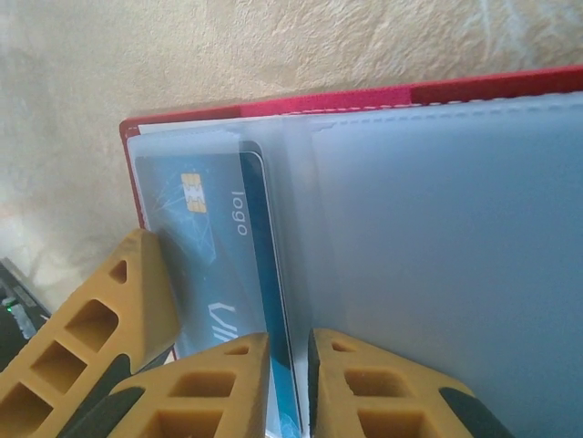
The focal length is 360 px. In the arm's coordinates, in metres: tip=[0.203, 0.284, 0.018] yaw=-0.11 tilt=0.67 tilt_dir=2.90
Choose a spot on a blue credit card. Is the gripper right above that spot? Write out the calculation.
Blue credit card: pixel (215, 247)
Spot straight below the gripper: (293, 344)
Offset right in the picture: about -0.026 m
Offset up in the picture: about 0.021 m
Picture right, in the arm's axes = (cos(yaw), sin(yaw)) = (cos(-0.11), sin(-0.11)) = (0.994, -0.110)
Picture up, in the arm's axes = (-sin(yaw), cos(yaw)) = (0.110, 0.994)
Move = offset right * picture right + offset up * picture up = -0.026 * (0.994, -0.110) + 0.021 * (0.110, 0.994) = (-0.024, 0.024) m
New position = tip + move = (0.203, 0.284) + (-0.024, 0.024) = (0.179, 0.308) m
Length of the move = sqrt((-0.024)^2 + 0.024^2) = 0.034 m
Lined up (within 0.02 m)? 0.034 >= 0.02, so no
